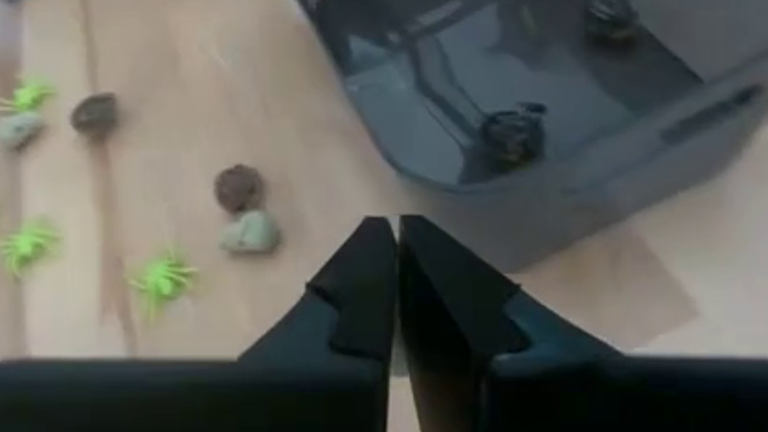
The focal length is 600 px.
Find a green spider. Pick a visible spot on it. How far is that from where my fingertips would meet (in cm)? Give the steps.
Where the fingertips would meet: at (386, 237), depth ~ 10.9 cm
Green spider: at (33, 241), depth ~ 27.7 cm
Forward = object depth - fingertip depth = 27.7 - 10.9 = 16.8 cm
Right of the fingertips ~ -14.8 cm
Down from the fingertips ~ 3.1 cm
Straight-line distance = sqrt(forward**2 + right**2 + down**2) = sqrt(16.8**2 + (-14.8)**2 + 3.1**2) = 22.6 cm
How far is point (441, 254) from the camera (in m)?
0.087
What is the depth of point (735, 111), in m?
0.165
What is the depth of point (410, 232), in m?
0.096
